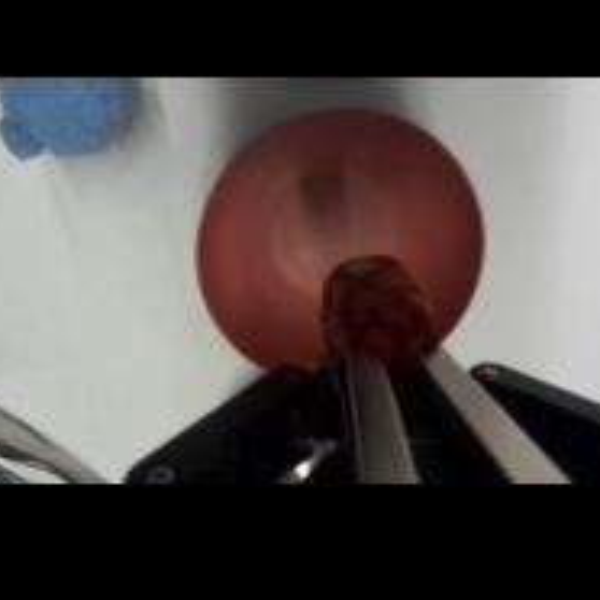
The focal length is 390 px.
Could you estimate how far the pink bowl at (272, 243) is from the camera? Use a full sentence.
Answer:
Seen from the camera, the pink bowl at (272, 243) lies at a depth of 284 millimeters.
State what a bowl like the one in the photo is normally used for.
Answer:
A bowl is normally used for holding or serving food.
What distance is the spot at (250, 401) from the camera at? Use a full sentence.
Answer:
The spot at (250, 401) sits 100 millimeters from the camera.
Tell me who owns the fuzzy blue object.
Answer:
The photo can't show who owns the fuzzy blue object, so I can't tell.
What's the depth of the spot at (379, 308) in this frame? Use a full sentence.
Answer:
From the lens, the spot at (379, 308) is about 121 millimeters away.
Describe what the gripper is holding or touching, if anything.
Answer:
The gripper appears to be holding a dark red and orange patterned object with a yellow-green spot on it.
